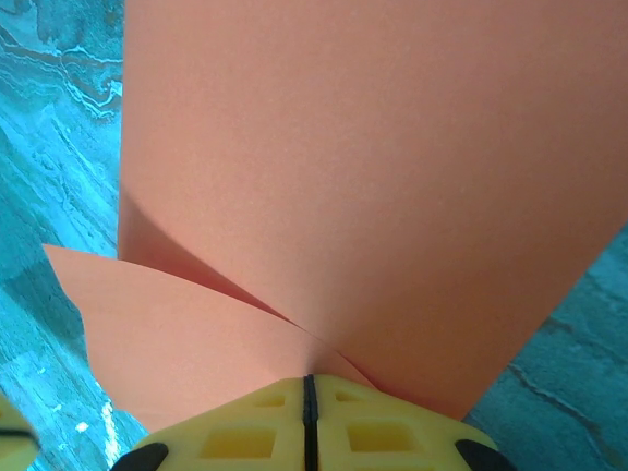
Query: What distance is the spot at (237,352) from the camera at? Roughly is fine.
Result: 104 millimetres
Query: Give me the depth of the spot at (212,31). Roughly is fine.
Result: 79 millimetres
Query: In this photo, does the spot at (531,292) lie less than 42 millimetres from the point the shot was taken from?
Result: no
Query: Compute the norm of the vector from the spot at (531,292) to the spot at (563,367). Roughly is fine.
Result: 12 millimetres
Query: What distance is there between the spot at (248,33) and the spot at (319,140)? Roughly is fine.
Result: 23 millimetres
